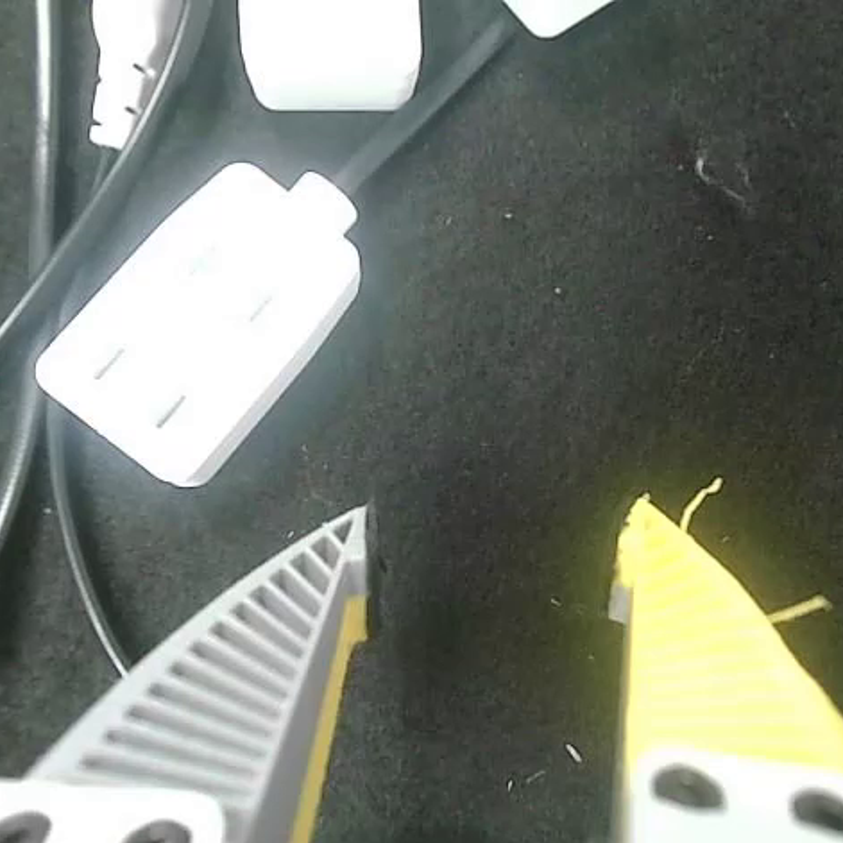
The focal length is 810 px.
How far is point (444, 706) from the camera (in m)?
0.152
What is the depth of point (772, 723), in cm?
8.4
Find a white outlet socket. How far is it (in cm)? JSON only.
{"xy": [203, 342], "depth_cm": 13.2}
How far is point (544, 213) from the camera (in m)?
0.164
